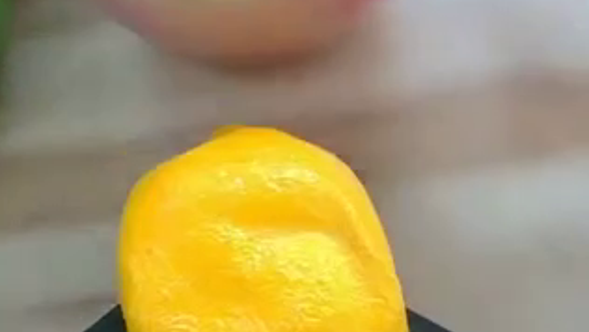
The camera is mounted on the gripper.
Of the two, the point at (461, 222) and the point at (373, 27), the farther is the point at (373, 27).
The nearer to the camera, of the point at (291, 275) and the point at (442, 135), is the point at (291, 275).
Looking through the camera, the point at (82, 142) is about 14.8 centimeters away.
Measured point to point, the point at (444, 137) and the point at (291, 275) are 6.7 centimeters apart.
